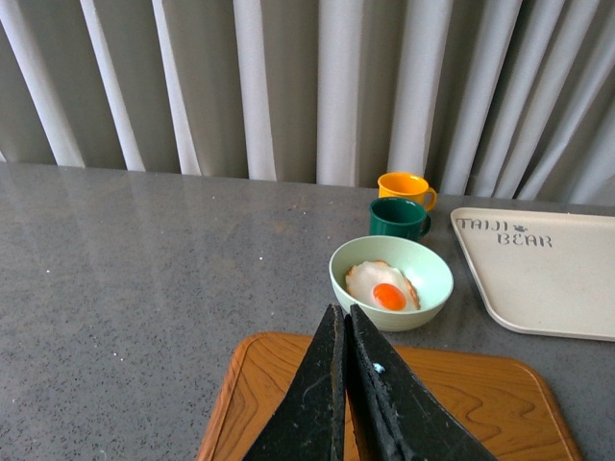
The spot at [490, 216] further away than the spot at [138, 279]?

Yes.

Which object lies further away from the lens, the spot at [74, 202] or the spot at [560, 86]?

spot at [74, 202]

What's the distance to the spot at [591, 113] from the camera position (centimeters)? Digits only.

58.6

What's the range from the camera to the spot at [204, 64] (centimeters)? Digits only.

61.7

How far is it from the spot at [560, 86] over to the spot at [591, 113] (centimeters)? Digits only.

8.0

